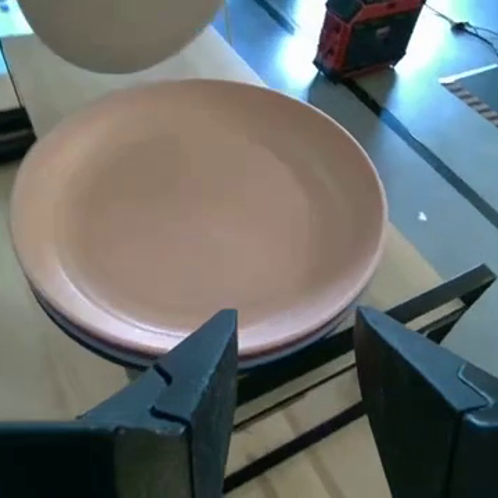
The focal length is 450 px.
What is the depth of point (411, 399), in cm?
7.4
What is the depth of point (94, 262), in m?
0.231
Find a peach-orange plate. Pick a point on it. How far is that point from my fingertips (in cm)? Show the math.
Where the fingertips would meet: pixel (297, 326), depth ≈ 10.9 cm
Peach-orange plate: pixel (201, 208), depth ≈ 26.9 cm
Ahead = object depth − fingertip depth = 26.9 − 10.9 = 16.0 cm
Right of the fingertips ≈ -4.2 cm
Down from the fingertips ≈ -4.4 cm
Distance = √(ahead² + right² + down²) = √(16.0² + (-4.2)² + (-4.4)²) = 17.1 cm
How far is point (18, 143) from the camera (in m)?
0.522
